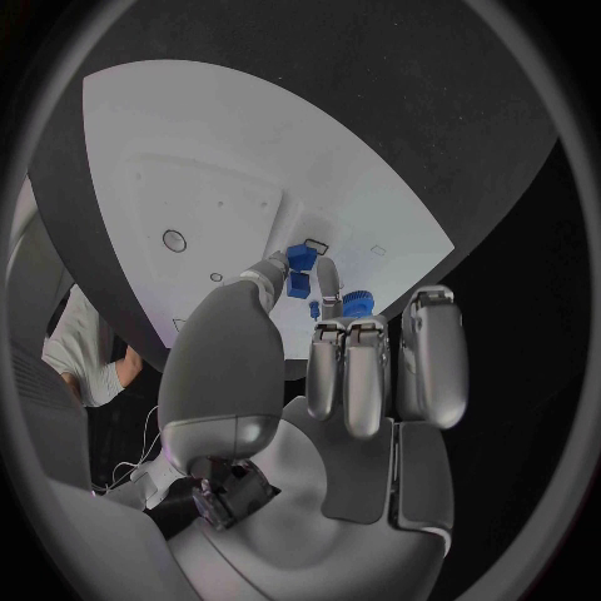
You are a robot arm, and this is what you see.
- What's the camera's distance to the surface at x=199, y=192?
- 9.5 cm
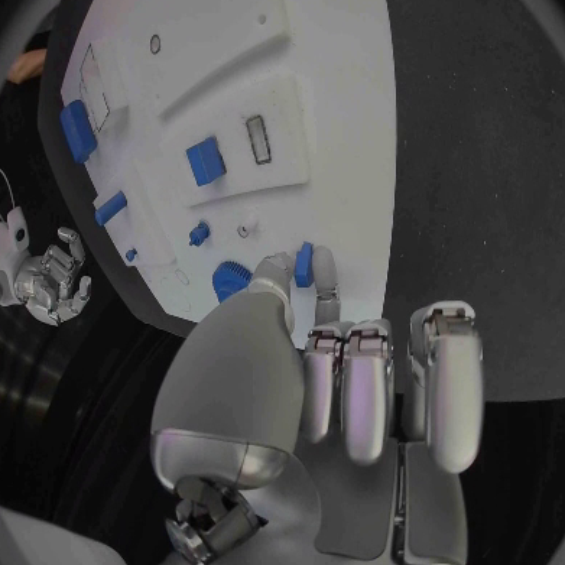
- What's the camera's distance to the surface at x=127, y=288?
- 36.4 cm
